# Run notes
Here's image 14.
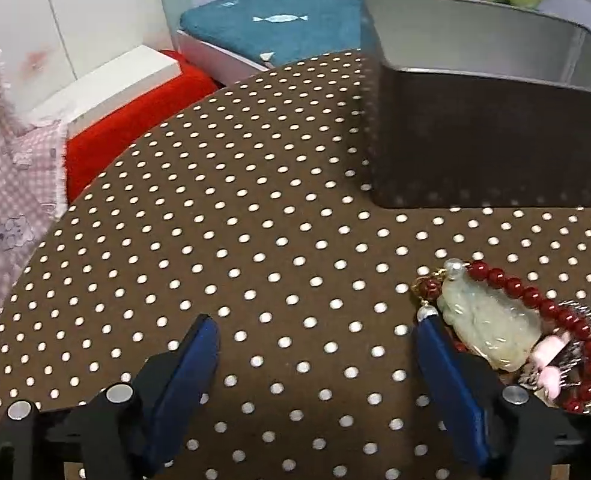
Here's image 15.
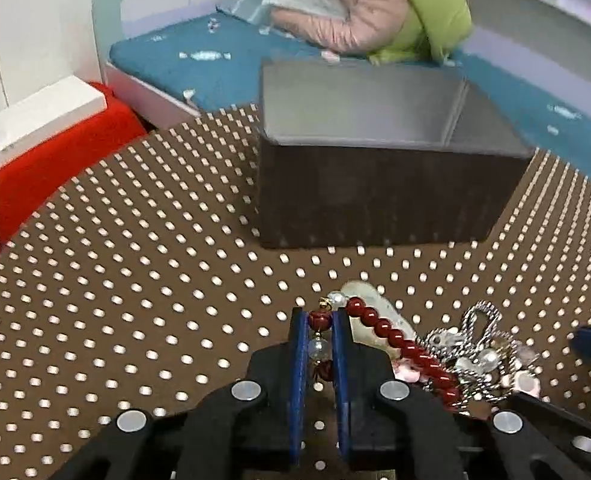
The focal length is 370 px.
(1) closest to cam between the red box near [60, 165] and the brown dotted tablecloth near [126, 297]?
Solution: Looks like the brown dotted tablecloth.
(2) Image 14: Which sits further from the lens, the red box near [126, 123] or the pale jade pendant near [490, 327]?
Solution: The more distant is the red box.
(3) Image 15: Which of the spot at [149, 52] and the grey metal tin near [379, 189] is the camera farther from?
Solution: Probably the spot at [149, 52].
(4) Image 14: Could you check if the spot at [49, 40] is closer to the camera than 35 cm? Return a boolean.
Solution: False
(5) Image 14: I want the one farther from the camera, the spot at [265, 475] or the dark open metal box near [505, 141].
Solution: The dark open metal box near [505, 141], it's more distant.
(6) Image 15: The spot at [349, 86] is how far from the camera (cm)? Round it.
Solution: I'd say 22 cm.
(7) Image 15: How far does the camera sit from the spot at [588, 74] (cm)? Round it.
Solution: Its depth is about 103 cm.
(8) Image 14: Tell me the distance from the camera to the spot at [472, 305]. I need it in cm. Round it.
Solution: 12 cm or so.
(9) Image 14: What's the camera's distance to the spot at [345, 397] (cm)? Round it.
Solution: Roughly 11 cm.
